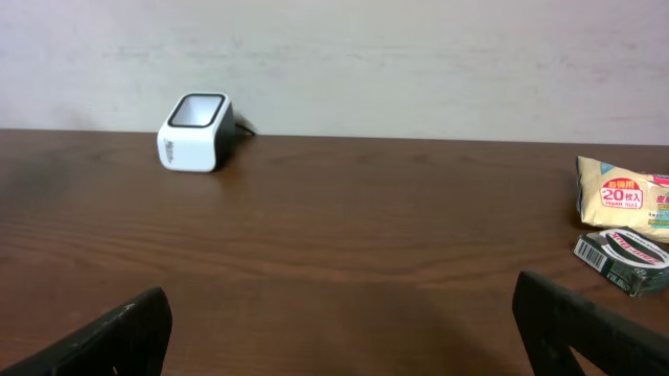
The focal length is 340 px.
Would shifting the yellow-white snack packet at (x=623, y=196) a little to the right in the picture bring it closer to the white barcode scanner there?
no
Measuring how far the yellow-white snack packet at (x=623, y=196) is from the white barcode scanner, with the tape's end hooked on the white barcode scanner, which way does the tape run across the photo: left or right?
right
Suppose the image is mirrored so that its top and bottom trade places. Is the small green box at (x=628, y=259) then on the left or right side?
right
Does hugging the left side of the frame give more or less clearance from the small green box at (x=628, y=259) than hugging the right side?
more
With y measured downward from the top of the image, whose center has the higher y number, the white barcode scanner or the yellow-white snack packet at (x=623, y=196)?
the yellow-white snack packet
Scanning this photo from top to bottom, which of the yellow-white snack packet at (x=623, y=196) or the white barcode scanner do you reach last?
the yellow-white snack packet
